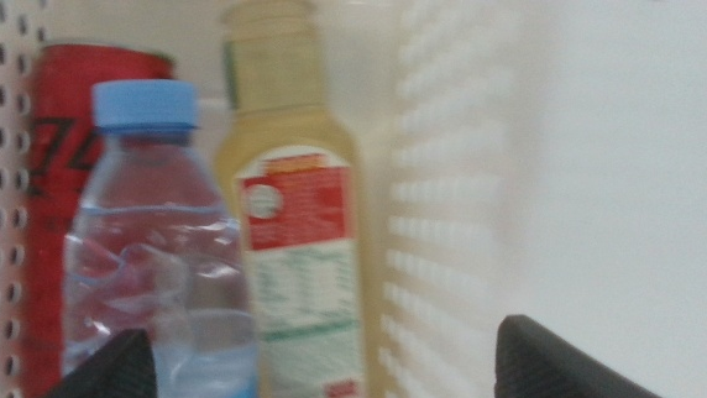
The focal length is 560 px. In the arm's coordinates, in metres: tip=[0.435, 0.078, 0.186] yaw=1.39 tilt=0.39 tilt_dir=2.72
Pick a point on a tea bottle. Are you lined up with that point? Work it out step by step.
Tea bottle: pixel (293, 247)
Spot straight below the gripper: (300, 307)
Error right in the image: about -0.002 m
Error up in the image: about 0.024 m
Image right, in the arm's axes = (cos(yaw), sin(yaw)) = (cos(1.39), sin(1.39)) = (0.180, 0.984)
Image up, in the arm's axes = (-sin(yaw), cos(yaw)) = (-0.984, 0.180)
Move = error right * image right + error up * image up = -0.002 * (0.180, 0.984) + 0.024 * (-0.984, 0.180) = (-0.024, 0.002) m
Target = tip + move = (0.435, 0.078) + (-0.024, 0.002) = (0.411, 0.080) m
Length of the move = sqrt((-0.024)^2 + 0.002^2) = 0.024 m
Lined up (within 0.02 m)? 0.024 >= 0.02, so no
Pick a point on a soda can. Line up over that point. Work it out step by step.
Soda can: pixel (58, 147)
Spot straight below the gripper: (300, 307)
Error right in the image: about -0.091 m
Error up in the image: about 0.066 m
Image right, in the arm's axes = (cos(yaw), sin(yaw)) = (cos(1.39), sin(1.39)) = (0.180, 0.984)
Image up, in the arm's axes = (-sin(yaw), cos(yaw)) = (-0.984, 0.180)
Move = error right * image right + error up * image up = -0.091 * (0.180, 0.984) + 0.066 * (-0.984, 0.180) = (-0.081, -0.078) m
Target = tip + move = (0.435, 0.078) + (-0.081, -0.078) = (0.354, 0.000) m
Length of the move = sqrt((-0.081)^2 + (-0.078)^2) = 0.112 m
Lined up before the move (within 0.02 m)? 0.112 >= 0.02, so no
